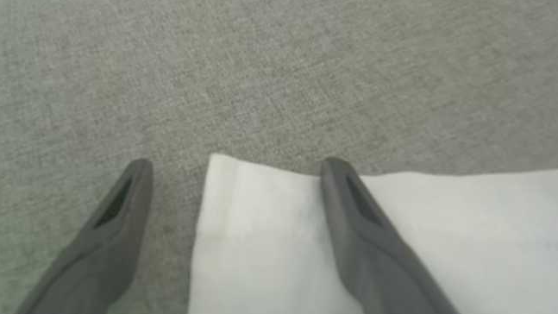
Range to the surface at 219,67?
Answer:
12.2 centimetres
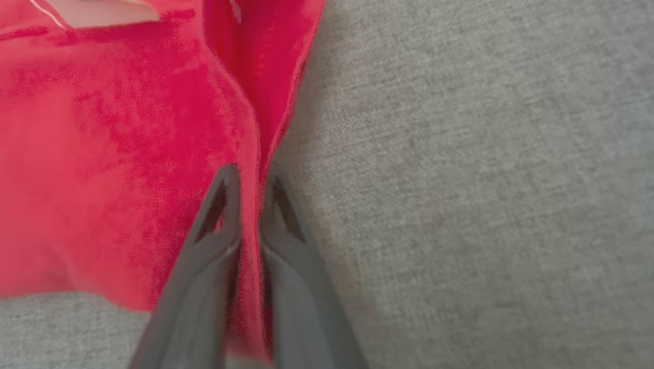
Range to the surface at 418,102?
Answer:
10.6 centimetres
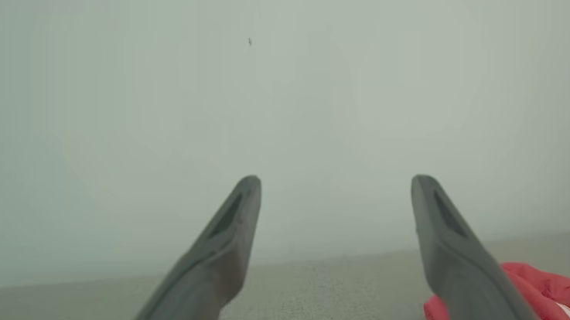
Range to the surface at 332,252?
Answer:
62.9 centimetres
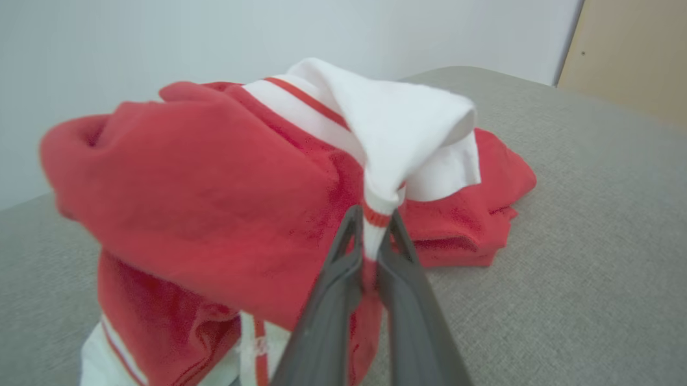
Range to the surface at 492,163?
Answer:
20.0 centimetres
